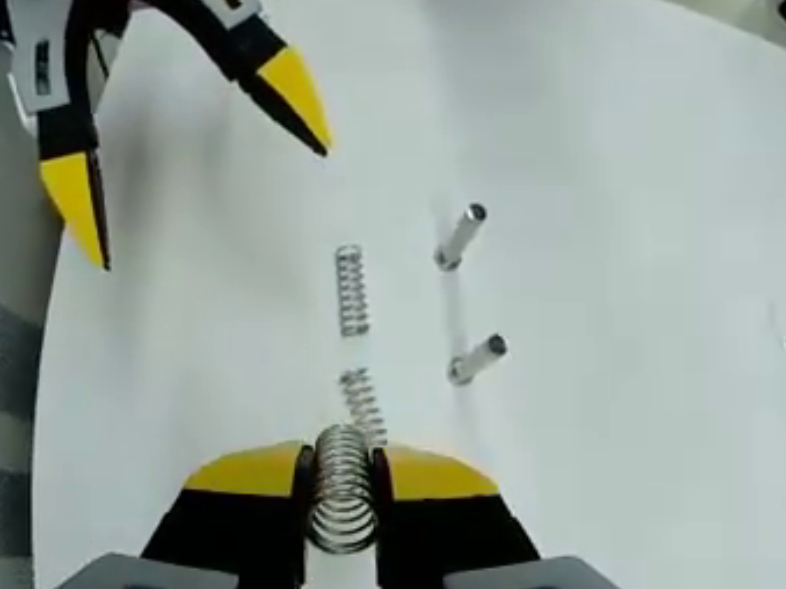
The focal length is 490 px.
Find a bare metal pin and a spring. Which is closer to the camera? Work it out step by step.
Bare metal pin: pixel (476, 214), depth ≈ 25.5 cm
Spring: pixel (346, 258), depth ≈ 29.5 cm
Depths: 25.5 < 29.5
Closer: bare metal pin
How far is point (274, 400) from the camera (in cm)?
25.7
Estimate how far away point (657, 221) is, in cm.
33.6
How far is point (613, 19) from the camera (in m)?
0.474
